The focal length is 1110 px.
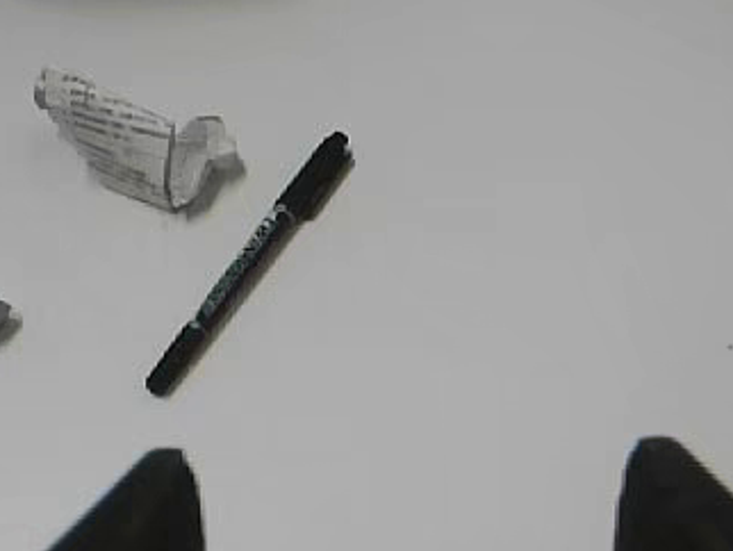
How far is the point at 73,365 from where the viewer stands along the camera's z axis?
403mm

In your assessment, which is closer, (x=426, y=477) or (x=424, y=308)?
(x=426, y=477)

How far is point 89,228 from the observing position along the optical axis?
0.444 m

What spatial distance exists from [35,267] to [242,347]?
89 millimetres

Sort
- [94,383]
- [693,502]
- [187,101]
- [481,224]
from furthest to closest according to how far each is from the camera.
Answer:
1. [187,101]
2. [481,224]
3. [94,383]
4. [693,502]

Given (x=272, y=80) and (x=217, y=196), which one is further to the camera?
(x=272, y=80)

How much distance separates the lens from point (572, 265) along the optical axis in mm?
428

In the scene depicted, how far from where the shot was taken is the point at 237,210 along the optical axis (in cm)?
44.9

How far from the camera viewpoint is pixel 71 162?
0.467 m

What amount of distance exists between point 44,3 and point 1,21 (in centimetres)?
2.1

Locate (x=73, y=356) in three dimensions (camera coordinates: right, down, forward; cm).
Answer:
(-10.4, 2.9, 40.6)

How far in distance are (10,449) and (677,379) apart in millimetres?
232

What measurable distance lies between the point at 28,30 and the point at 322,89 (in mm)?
139

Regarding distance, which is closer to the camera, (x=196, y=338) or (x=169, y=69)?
(x=196, y=338)

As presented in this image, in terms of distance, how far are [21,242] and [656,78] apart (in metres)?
0.278

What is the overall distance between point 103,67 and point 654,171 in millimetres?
244

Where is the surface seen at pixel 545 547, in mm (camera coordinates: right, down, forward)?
(57, 87, 355)

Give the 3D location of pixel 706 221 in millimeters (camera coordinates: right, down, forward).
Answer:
(136, -21, 441)

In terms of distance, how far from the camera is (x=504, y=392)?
392mm

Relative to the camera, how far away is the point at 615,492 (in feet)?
1.201

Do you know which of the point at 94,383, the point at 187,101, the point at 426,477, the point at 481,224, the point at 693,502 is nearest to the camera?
the point at 693,502

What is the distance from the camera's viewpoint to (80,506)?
0.369 m

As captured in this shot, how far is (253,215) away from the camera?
0.447m
